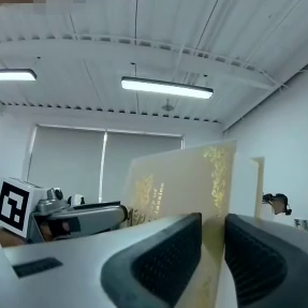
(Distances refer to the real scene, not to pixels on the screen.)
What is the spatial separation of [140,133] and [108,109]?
82.2 cm

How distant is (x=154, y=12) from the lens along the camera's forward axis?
1.290 m

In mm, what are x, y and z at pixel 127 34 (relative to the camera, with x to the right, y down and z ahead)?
(-382, -1277, 1597)

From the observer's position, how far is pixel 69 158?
141.68 inches

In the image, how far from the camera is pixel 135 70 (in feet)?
7.196

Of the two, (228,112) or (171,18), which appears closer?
(171,18)

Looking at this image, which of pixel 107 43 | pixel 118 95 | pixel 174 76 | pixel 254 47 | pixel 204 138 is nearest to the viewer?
pixel 254 47

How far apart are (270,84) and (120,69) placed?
7.024 ft

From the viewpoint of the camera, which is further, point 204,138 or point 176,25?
point 204,138

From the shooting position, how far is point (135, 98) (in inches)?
115.53

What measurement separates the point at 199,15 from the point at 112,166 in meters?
3.132

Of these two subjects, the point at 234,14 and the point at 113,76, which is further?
the point at 113,76

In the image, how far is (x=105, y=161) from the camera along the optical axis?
143.29 inches

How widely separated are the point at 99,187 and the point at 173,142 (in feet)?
6.052

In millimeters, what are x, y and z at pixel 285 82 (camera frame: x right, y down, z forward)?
(1673, -975, 1549)

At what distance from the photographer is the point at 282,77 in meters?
1.553

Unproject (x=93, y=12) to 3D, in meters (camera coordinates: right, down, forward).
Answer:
(-0.718, -1.345, 1.361)

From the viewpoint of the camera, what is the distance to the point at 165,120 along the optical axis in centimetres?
364.9

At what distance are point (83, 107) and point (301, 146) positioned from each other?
3.975 meters

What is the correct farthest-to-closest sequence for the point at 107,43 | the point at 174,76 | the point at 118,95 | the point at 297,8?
1. the point at 118,95
2. the point at 174,76
3. the point at 107,43
4. the point at 297,8

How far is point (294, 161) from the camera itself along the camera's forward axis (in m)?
1.555

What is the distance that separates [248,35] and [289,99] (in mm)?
1086

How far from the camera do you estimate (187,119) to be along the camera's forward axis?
3.662 metres
